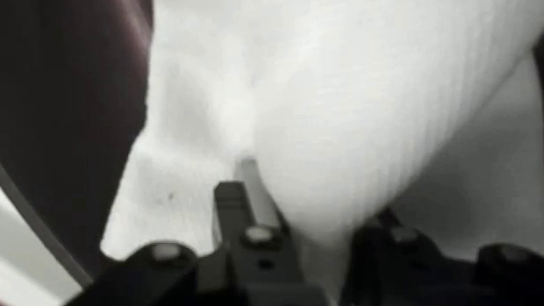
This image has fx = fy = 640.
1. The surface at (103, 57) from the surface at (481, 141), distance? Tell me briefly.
approx 11.5 centimetres
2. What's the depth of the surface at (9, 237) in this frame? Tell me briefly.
32.2 centimetres, roughly.
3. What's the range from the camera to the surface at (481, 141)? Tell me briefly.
Around 15.4 centimetres.
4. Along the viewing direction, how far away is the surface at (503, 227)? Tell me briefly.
Approximately 16.1 centimetres.
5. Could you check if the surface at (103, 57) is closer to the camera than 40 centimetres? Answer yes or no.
Yes
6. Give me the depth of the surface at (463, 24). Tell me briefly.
About 12.4 centimetres.
